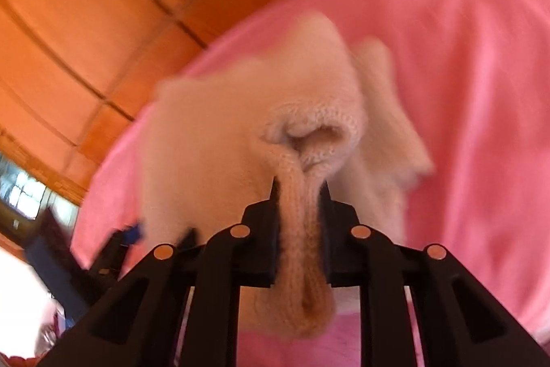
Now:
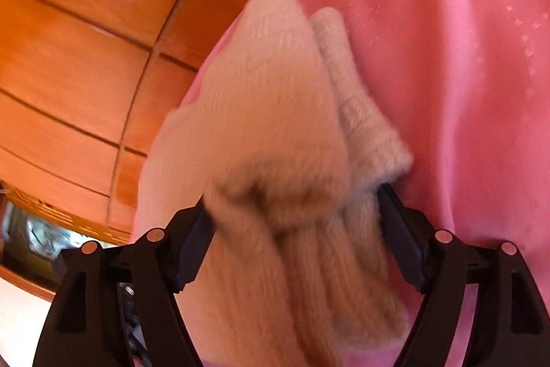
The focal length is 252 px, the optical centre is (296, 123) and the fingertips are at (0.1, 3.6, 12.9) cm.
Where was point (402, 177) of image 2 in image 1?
[425, 180]
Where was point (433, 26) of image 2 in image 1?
[463, 85]
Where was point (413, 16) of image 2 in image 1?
[449, 72]
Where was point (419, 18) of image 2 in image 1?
[454, 75]
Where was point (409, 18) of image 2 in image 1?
[446, 72]
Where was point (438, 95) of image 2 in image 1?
[460, 132]
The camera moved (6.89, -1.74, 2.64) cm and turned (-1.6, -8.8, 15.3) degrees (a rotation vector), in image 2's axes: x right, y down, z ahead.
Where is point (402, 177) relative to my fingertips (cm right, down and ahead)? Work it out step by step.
Same point in image 1: (425, 180)
Lens distortion: too large to triangulate
Depth ≈ 11.2 cm
Right of the camera ≈ 5.1 cm
Down from the camera ≈ 2.6 cm
Offset = (right, down, depth) − fingertips = (5.1, 2.6, 11.2) − (0.1, 3.6, 12.9) = (5.0, -1.0, -1.7) cm
Would the fingertips close on that exact spot? maybe
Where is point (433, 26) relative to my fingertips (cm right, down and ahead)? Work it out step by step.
Same point in image 1: (463, 85)
Lens distortion: too large to triangulate
Depth ≈ 12.6 cm
Right of the camera ≈ 8.1 cm
Down from the camera ≈ -5.8 cm
Offset = (right, down, depth) − fingertips = (8.1, -5.8, 12.6) − (0.1, 3.6, 12.9) = (8.0, -9.4, -0.3) cm
Would the fingertips close on that exact spot? no
